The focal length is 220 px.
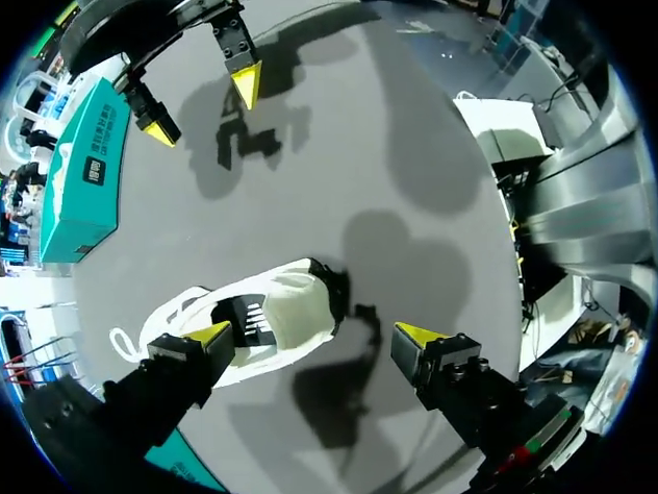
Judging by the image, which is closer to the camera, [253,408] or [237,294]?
[237,294]

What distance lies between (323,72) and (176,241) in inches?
12.95

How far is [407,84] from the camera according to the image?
0.244 m

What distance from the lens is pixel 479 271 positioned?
22.4 cm

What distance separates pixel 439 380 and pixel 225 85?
43.9 cm

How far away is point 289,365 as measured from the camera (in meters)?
0.237

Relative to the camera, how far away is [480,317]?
220mm

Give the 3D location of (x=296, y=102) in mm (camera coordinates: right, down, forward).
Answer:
(-44, -199, 255)

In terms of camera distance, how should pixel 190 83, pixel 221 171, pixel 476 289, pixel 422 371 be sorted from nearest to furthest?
pixel 422 371
pixel 476 289
pixel 221 171
pixel 190 83

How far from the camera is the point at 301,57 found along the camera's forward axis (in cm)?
26.0

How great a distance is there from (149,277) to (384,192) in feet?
1.191

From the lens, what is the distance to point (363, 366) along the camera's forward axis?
0.230 metres

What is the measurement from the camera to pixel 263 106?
0.259 metres

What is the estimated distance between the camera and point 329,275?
0.785ft

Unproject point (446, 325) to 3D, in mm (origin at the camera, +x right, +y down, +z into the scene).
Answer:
(140, 93, 224)

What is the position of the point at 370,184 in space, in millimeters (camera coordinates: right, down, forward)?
(47, -70, 242)

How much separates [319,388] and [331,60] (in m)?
0.467

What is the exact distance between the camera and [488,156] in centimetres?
44.4

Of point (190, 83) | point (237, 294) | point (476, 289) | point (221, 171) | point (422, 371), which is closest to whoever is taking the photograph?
point (422, 371)

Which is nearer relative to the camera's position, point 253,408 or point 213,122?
point 253,408

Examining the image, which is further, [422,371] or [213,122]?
[213,122]

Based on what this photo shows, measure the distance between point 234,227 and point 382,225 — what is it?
0.572 ft

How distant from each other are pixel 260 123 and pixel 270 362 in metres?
0.284
